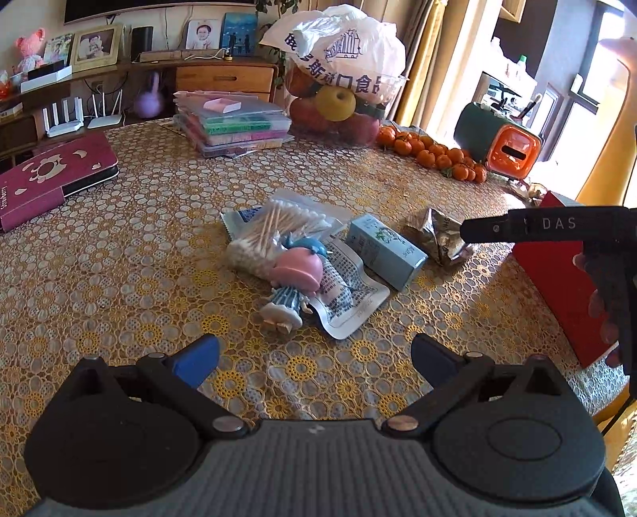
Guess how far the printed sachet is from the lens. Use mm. 226 mm, roughly.
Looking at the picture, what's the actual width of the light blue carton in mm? It's about 40 mm across.
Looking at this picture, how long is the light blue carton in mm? I make the light blue carton about 73 mm.
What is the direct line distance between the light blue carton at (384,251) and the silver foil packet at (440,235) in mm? Estimated: 89 mm.
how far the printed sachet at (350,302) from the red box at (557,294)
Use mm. About 280 mm apart.
